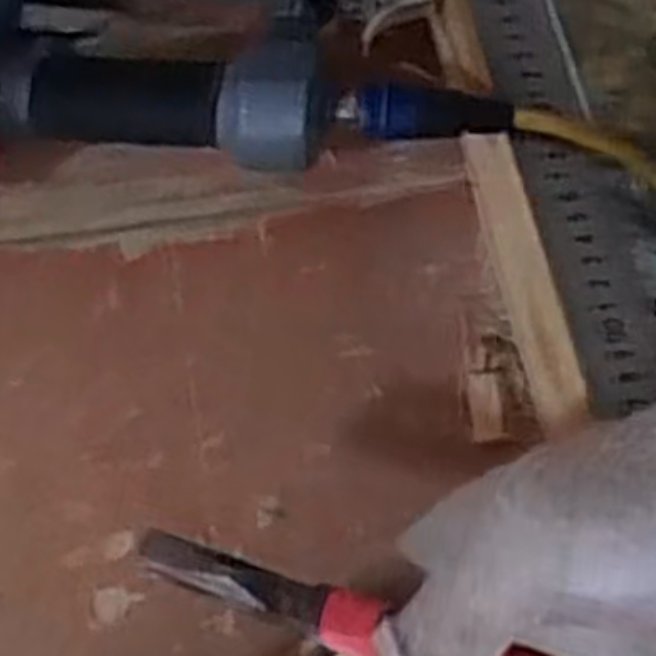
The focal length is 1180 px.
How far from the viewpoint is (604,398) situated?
45.6 centimetres

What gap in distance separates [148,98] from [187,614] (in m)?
0.21

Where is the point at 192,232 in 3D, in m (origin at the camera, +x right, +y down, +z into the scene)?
(-0.061, -0.043, 0.526)

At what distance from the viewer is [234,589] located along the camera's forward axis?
1.536ft

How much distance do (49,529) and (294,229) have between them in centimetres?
16.7

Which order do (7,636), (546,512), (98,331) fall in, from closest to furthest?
1. (546,512)
2. (7,636)
3. (98,331)

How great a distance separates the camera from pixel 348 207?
0.54m

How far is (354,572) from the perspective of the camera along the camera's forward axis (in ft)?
1.55

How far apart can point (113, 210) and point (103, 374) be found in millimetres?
79

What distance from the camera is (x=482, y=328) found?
521mm

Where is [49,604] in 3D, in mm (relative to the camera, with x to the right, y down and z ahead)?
(-107, 105, 460)

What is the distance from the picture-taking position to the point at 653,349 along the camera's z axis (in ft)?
1.54

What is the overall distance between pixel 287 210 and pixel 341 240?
2.8 centimetres

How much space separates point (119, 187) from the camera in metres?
0.54

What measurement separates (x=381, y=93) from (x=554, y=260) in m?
0.10

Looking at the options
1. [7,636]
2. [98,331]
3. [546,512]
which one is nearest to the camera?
[546,512]

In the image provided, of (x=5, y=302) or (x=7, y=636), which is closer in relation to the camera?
(x=7, y=636)

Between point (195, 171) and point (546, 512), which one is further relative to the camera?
point (195, 171)

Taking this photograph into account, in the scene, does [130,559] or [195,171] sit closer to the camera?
[130,559]

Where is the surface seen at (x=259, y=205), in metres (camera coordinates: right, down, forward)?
(-0.031, -0.056, 0.536)

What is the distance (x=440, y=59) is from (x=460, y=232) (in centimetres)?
8.9

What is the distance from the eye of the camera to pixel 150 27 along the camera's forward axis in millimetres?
563

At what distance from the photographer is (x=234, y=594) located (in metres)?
0.47
